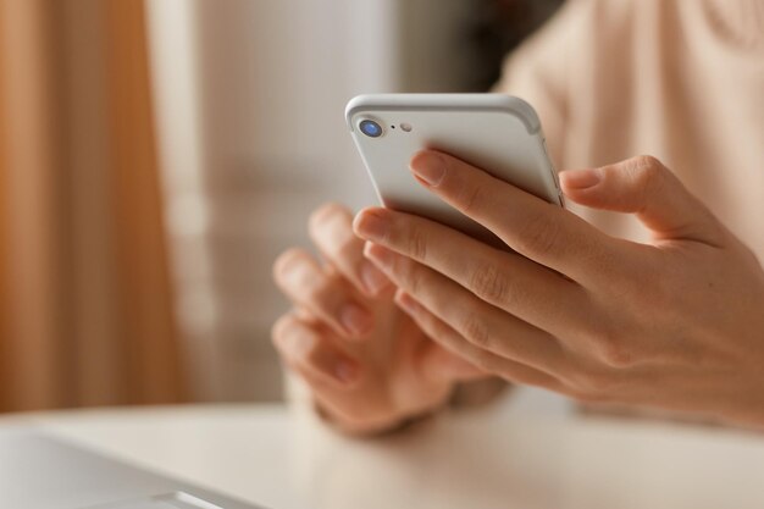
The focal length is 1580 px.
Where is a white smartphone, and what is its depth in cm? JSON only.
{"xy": [458, 136], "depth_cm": 52.9}
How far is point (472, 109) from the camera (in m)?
0.514
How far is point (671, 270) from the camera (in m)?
0.542
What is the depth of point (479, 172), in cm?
53.4
